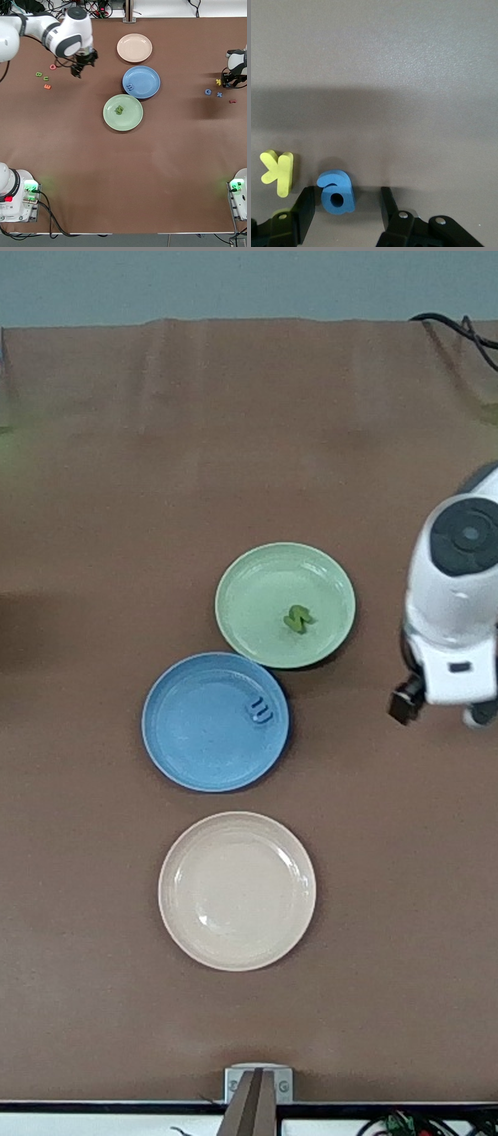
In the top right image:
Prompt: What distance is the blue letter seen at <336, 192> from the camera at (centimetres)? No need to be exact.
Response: 15

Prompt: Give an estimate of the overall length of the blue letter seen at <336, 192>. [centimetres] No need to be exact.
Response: 3

